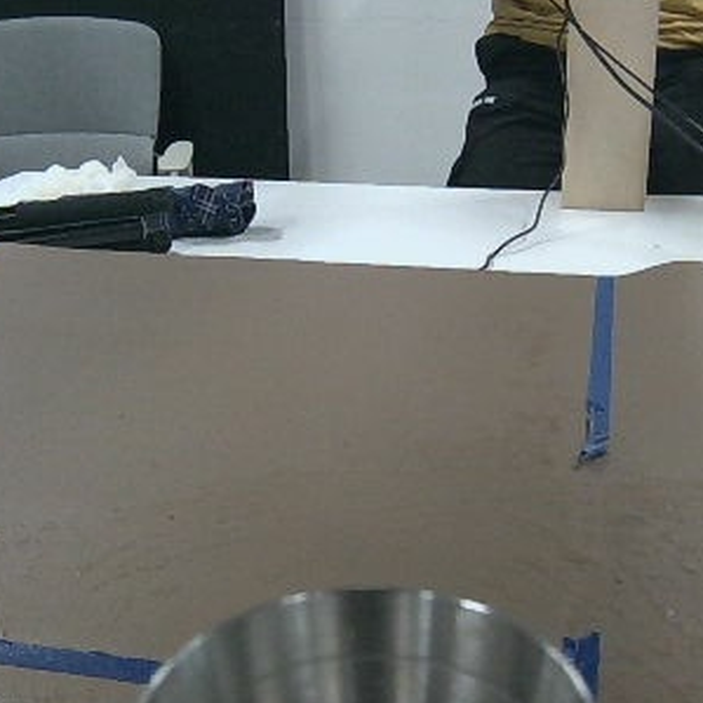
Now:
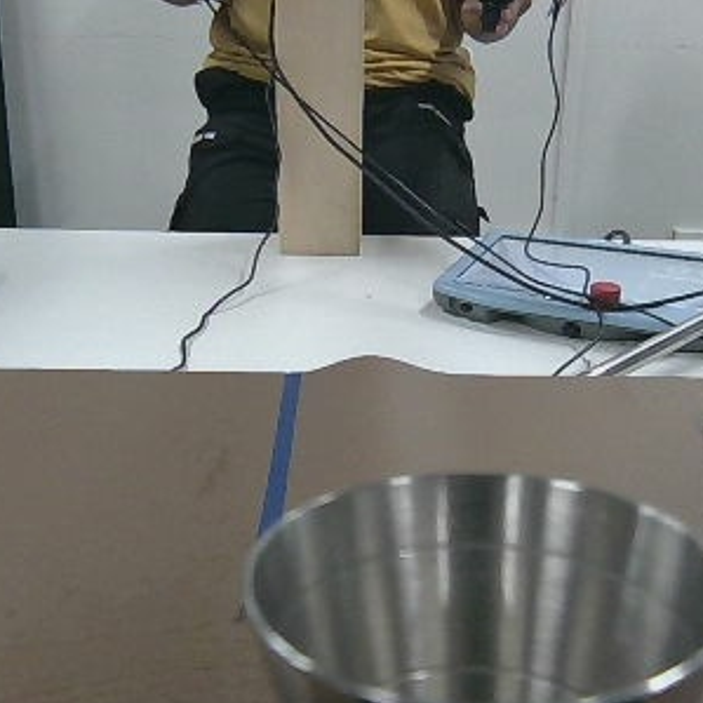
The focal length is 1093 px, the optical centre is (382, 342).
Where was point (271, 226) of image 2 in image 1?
[552, 183]
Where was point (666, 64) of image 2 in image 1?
out of view
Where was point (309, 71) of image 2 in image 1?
[604, 17]
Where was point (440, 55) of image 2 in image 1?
out of view
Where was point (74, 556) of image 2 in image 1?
[404, 405]
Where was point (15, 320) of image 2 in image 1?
[308, 254]
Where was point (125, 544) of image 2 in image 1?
[454, 400]
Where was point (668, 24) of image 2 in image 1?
out of view
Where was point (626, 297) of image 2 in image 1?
out of view
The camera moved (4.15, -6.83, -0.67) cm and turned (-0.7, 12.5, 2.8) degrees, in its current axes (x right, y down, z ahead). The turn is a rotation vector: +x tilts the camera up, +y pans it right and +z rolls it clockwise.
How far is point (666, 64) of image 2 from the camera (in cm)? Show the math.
Match in image 1: out of view, so can't triangulate
Estimated depth ≈ 247.5 cm
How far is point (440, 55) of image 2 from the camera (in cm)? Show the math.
Match in image 1: out of view, so can't triangulate
Estimated depth ≈ 162.4 cm
